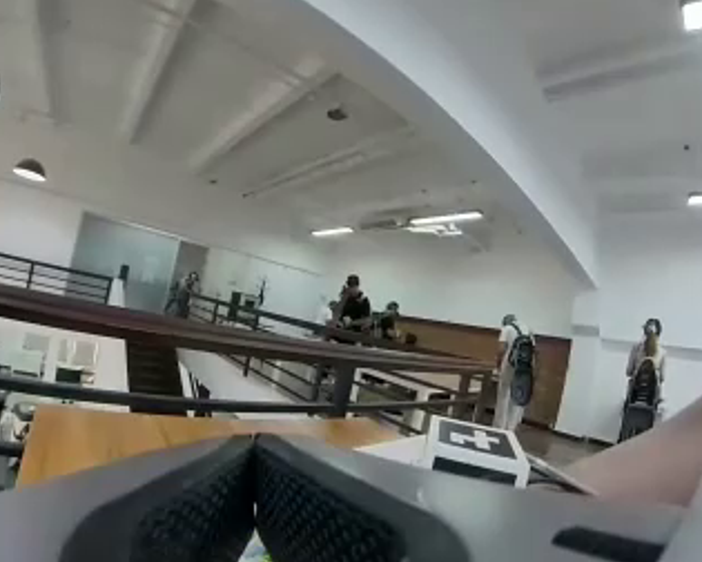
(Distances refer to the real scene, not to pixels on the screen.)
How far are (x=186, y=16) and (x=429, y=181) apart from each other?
4088 millimetres

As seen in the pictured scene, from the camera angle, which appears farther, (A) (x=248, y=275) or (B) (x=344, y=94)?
(A) (x=248, y=275)

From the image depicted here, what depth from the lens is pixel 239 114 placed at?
435.2 cm

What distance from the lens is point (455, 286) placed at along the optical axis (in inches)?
245.91

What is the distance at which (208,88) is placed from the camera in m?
3.762

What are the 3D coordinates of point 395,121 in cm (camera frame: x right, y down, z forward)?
(62.4, -197.6, 409.3)

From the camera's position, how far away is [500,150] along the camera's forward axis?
2.065 m

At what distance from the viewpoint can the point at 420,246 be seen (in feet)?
22.372

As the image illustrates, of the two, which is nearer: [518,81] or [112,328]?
[112,328]

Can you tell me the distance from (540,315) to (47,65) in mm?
8060

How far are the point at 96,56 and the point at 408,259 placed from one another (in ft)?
20.500

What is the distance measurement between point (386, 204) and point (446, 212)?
1.053 m

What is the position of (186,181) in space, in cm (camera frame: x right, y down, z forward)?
(-324.5, -204.9, 603.4)

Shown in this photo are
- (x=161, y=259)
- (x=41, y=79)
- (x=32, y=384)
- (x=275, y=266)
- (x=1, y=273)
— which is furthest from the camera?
(x=275, y=266)

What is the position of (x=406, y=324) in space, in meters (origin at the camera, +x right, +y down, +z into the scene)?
(1.049, 0.806, 6.447)

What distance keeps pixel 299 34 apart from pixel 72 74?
4496mm

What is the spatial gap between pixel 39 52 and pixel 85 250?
3.763 meters

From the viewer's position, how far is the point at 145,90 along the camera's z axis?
11.794 feet

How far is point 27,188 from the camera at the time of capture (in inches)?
160.48

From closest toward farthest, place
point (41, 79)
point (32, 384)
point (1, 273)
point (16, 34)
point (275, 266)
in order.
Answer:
1. point (32, 384)
2. point (16, 34)
3. point (41, 79)
4. point (1, 273)
5. point (275, 266)

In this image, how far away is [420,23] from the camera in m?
1.556

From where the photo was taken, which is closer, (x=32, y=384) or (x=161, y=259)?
(x=32, y=384)

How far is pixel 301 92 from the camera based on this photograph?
11.665ft
